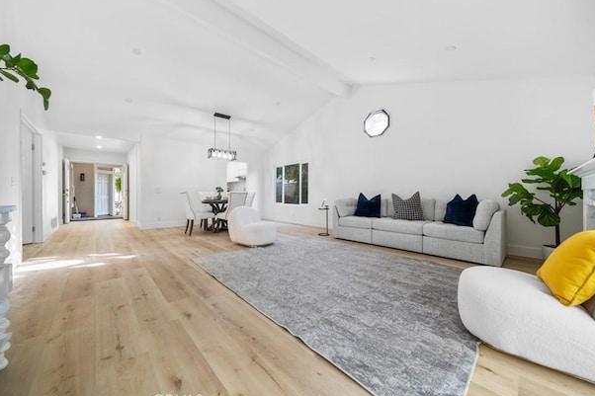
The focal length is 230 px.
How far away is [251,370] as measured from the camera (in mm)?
1235

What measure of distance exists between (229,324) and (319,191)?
15.8ft

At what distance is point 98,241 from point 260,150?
5.13 m

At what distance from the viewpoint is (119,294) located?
2.12 m

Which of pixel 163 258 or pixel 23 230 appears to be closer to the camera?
pixel 163 258

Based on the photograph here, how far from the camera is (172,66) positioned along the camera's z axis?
3.94 meters

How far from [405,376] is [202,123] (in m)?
6.42

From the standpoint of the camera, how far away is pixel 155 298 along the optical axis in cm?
205

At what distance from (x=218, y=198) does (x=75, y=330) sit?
13.9 ft

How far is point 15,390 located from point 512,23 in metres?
4.68

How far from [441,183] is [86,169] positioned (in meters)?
12.0

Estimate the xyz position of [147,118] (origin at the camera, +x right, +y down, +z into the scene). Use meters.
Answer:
(-3.51, -1.86, 5.50)

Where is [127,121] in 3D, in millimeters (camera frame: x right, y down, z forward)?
(-3944, -1775, 5453)

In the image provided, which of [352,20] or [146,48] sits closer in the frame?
[352,20]

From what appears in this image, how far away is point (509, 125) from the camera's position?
3652 mm

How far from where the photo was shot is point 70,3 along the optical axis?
9.27 ft

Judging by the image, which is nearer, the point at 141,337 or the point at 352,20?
the point at 141,337

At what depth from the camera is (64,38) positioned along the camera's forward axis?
327 cm

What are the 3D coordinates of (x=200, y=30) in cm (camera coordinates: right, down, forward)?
(-134, -231, 322)

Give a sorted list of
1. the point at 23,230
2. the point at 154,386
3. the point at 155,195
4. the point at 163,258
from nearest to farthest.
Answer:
the point at 154,386, the point at 163,258, the point at 23,230, the point at 155,195

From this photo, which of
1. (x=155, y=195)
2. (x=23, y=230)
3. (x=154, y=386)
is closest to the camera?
(x=154, y=386)

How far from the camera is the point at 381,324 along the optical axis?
1656mm

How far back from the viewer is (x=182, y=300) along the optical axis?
202cm
